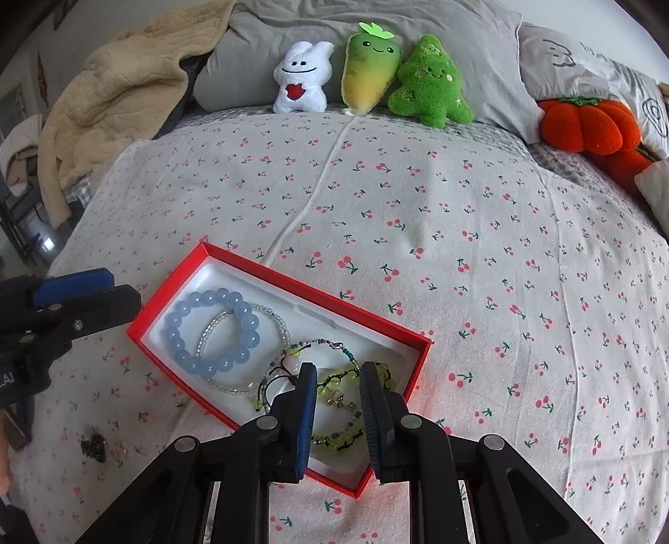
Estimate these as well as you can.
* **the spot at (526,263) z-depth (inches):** 9.3
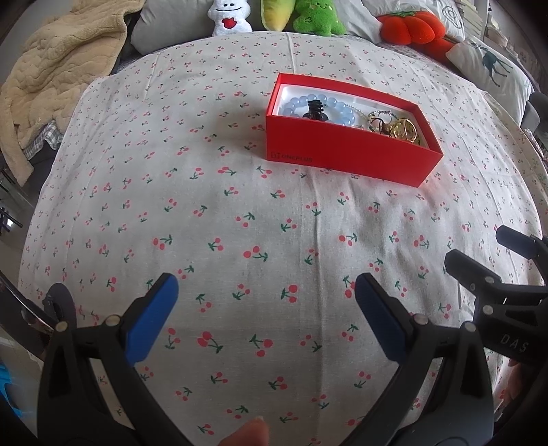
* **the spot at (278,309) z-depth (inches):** 5.4
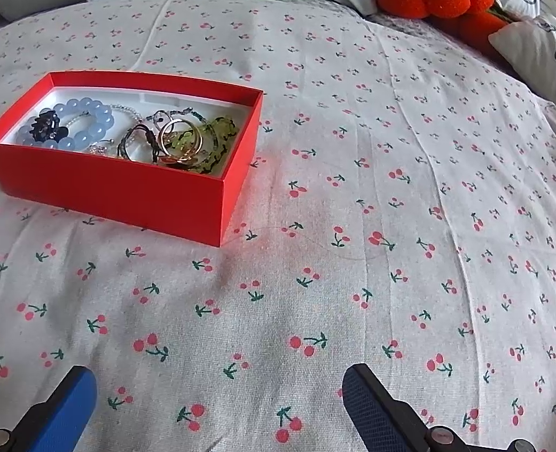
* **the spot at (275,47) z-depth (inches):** 13.7
